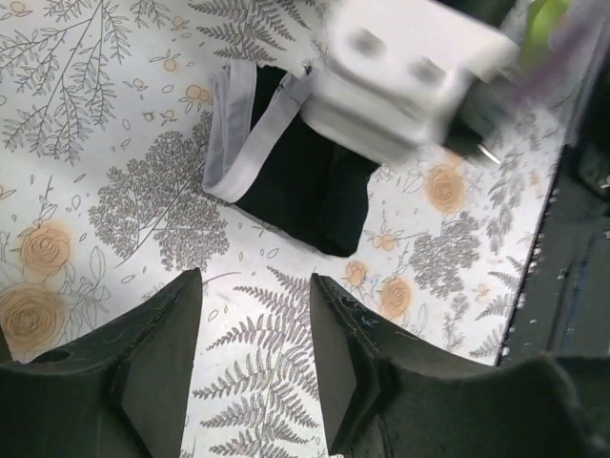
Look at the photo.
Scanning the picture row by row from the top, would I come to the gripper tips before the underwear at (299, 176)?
No.

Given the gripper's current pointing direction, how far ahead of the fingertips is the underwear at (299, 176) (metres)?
0.13m.

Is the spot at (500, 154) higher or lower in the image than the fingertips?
The spot at (500, 154) is higher in the image.

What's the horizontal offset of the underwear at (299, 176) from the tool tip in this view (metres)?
It comes to 0.03m right.

